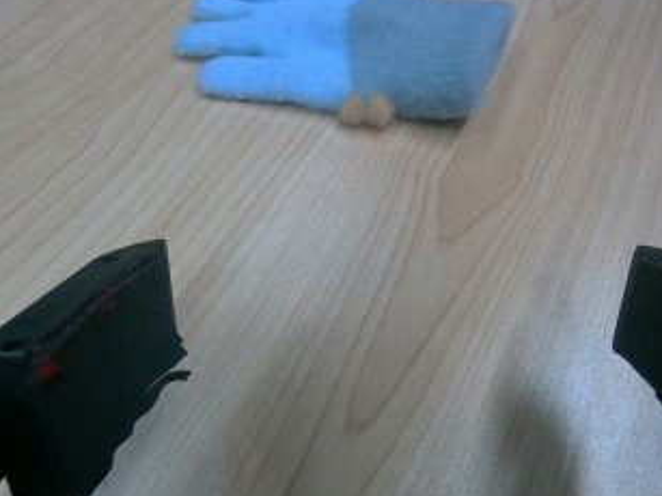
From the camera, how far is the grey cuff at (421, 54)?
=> 15.7 centimeters
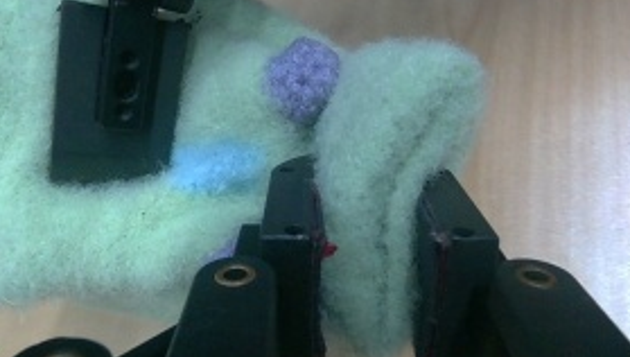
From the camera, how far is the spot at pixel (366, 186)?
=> 8.7 centimeters
